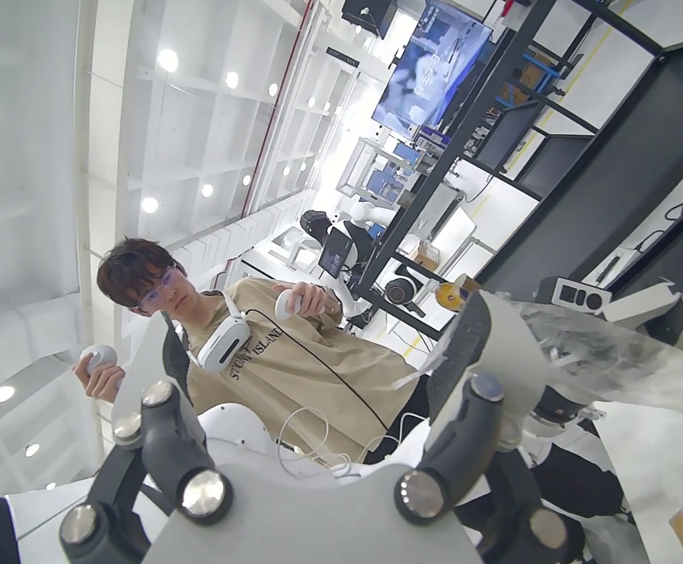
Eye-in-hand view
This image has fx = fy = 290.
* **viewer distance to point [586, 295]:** 315 millimetres
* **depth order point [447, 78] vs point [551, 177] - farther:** Point [447, 78]
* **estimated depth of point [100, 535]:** 55 millimetres
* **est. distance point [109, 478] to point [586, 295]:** 408 millimetres
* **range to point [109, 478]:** 66 millimetres
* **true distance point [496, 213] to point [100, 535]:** 2730 millimetres
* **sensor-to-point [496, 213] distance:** 2374 millimetres
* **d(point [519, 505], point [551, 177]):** 1639 millimetres
